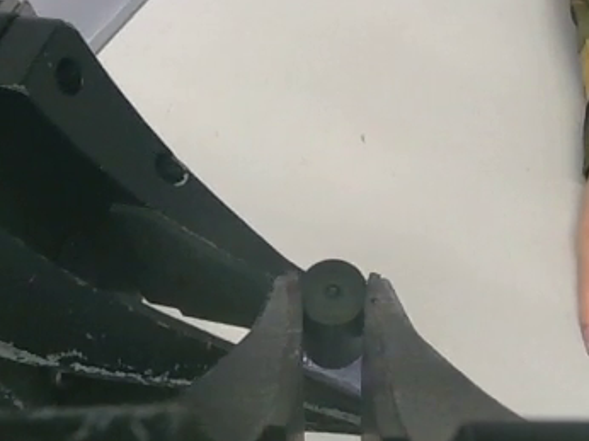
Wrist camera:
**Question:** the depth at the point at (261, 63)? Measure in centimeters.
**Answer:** I'd estimate 61.5 centimeters.

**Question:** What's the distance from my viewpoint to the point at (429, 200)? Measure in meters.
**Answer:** It's 0.508 meters away.

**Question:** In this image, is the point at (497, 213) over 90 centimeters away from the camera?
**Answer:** Nope.

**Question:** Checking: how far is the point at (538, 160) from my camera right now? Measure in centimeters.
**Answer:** Its depth is about 50.1 centimeters.

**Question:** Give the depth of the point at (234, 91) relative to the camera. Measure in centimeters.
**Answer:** Around 60.7 centimeters.

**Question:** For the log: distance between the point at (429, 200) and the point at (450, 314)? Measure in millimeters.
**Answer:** About 94 millimeters.

